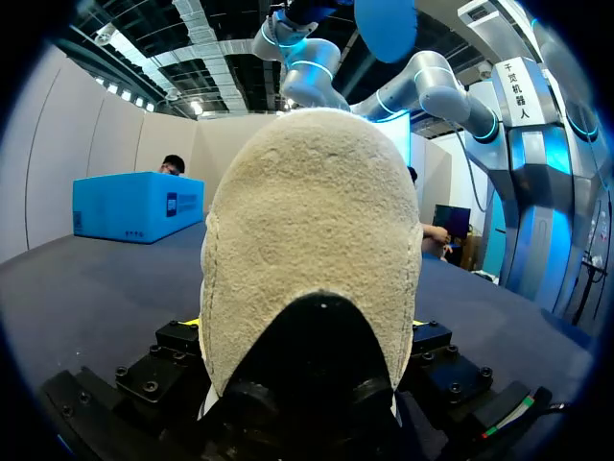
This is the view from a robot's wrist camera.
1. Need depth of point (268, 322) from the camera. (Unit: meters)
Around 0.05m.
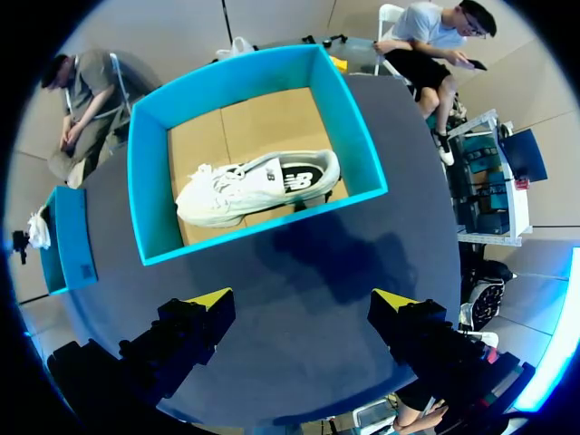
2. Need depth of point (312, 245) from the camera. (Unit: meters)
Around 0.37m.
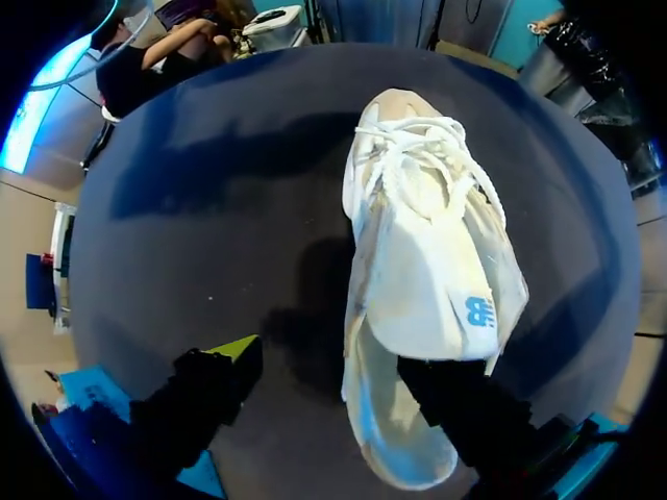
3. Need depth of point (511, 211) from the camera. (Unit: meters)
Around 0.17m.
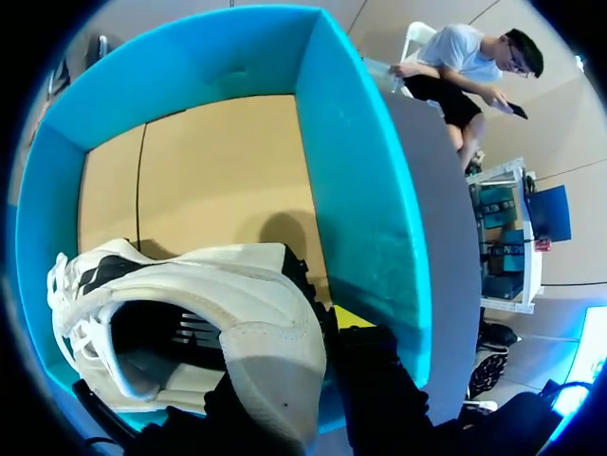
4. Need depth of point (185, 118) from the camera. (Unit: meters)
Around 0.18m.
